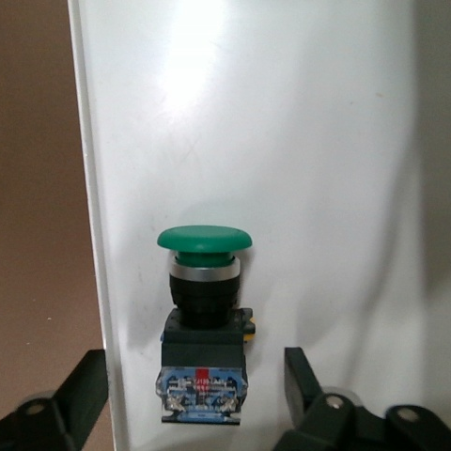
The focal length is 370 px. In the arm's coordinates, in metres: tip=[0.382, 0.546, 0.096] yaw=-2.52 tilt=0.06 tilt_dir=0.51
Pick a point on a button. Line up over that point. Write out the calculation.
Button: at (203, 311)
Going straight down, the gripper lands at: (195, 359)
Error right in the picture ≈ 0.006 m
Error up in the picture ≈ 0.028 m
Picture right, in the arm's axes = (cos(yaw), sin(yaw)) = (cos(-2.52), sin(-2.52)) = (-0.813, -0.582)
Picture up, in the arm's axes = (-sin(yaw), cos(yaw)) = (0.582, -0.813)
Move = error right · picture right + error up · picture up = 0.006 · (-0.813, -0.582) + 0.028 · (0.582, -0.813) = (0.011, -0.026) m
New position = tip + move = (0.382, 0.546) + (0.011, -0.026) = (0.393, 0.520) m
Length of the move = √(0.011² + (-0.026)²) = 0.028 m
Lined up before the move (within 0.02 m)? 0.028 ≥ 0.02, so no
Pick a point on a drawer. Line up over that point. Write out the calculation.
Drawer: at (311, 141)
Going straight down, the gripper lands at: (195, 359)
Error right in the picture ≈ 0.053 m
Error up in the picture ≈ 0.098 m
Picture right, in the arm's axes = (cos(yaw), sin(yaw)) = (cos(-2.52), sin(-2.52)) = (-0.813, -0.582)
Picture up, in the arm's axes = (-sin(yaw), cos(yaw)) = (0.582, -0.813)
Move = error right · picture right + error up · picture up = 0.053 · (-0.813, -0.582) + 0.098 · (0.582, -0.813) = (0.014, -0.111) m
New position = tip + move = (0.382, 0.546) + (0.014, -0.111) = (0.396, 0.435) m
Length of the move = √(0.014² + (-0.111)²) = 0.112 m
Lined up before the move (within 0.02 m)? 0.112 ≥ 0.02, so no
